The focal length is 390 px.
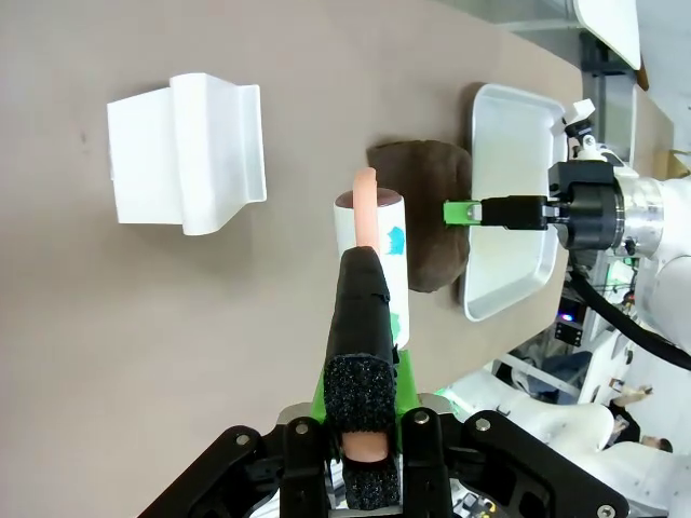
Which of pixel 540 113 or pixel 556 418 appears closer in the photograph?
pixel 540 113

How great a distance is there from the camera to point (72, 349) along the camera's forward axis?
0.29 m

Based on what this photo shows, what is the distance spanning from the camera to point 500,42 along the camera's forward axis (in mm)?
505

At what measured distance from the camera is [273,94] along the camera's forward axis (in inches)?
13.37

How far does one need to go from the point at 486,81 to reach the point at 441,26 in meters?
0.12

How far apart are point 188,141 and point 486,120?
17.90 inches

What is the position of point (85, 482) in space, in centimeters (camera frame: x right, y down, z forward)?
(-30.0, 22.9, 32.2)

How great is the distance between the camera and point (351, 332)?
115 millimetres

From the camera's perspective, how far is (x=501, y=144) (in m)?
0.57

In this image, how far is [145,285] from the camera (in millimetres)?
322

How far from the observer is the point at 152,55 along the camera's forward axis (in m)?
0.26

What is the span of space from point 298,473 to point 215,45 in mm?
346

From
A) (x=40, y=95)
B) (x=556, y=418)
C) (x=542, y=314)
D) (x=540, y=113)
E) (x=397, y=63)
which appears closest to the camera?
(x=40, y=95)

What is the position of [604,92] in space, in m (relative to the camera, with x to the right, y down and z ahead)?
(2.361, -1.760, 2.840)

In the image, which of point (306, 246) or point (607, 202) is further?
point (306, 246)

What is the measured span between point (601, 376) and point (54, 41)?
8.724 ft

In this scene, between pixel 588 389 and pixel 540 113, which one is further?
pixel 588 389

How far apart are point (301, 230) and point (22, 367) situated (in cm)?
31.9

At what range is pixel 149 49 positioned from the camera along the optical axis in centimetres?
25.9

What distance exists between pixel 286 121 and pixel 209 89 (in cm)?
13.4

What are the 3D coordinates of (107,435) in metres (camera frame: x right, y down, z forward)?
(-0.257, 0.164, 0.330)

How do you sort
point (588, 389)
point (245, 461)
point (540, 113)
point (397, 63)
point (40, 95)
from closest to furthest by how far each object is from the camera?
point (245, 461)
point (40, 95)
point (397, 63)
point (540, 113)
point (588, 389)

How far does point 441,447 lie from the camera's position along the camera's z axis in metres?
0.09
